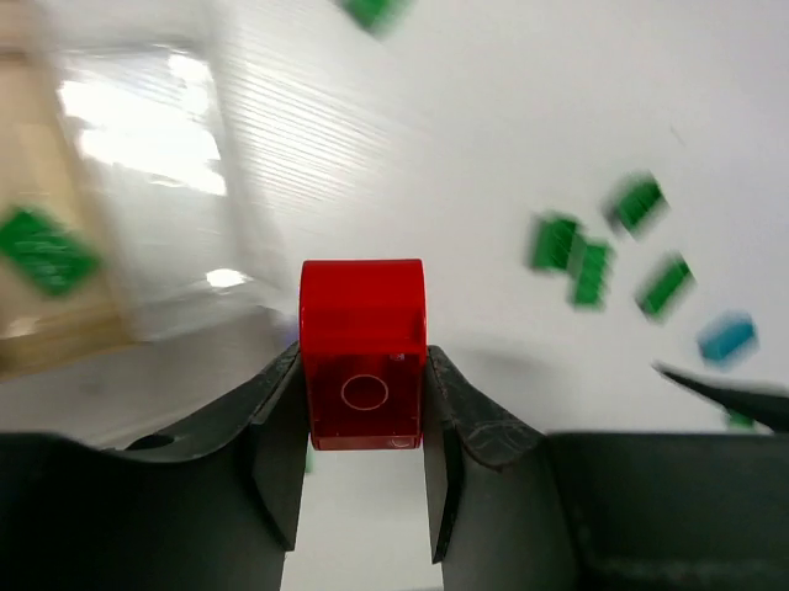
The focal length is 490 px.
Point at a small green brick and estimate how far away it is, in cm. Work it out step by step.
Position in the image: (589, 282)
Edges: (586, 307), (596, 243)
Apparent size = sqrt((596 - 586)^2 + (307 - 243)^2) = 65 px
Physical size ≈ 6.1 cm
Distance from the camera = focal length * physical size / apparent size = 490 * 6.1 / 65 = 46.0 cm
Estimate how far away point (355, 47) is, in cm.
32.4
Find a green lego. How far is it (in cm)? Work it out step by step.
Position in the image: (42, 251)
Edges: (23, 274), (62, 230)
Apparent size = sqrt((62 - 23)^2 + (274 - 230)^2) = 59 px
Physical size ≈ 3.3 cm
Distance from the camera = focal length * physical size / apparent size = 490 * 3.3 / 59 = 27.4 cm
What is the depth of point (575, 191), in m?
0.43
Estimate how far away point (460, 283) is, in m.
0.40
